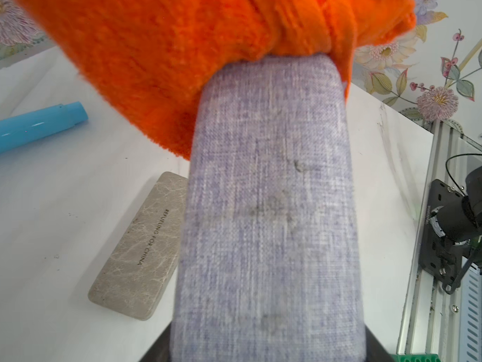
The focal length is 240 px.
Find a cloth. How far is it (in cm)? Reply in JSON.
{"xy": [268, 329], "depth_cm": 6.6}
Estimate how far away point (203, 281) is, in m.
0.070
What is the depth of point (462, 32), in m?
0.490
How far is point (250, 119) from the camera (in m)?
0.080
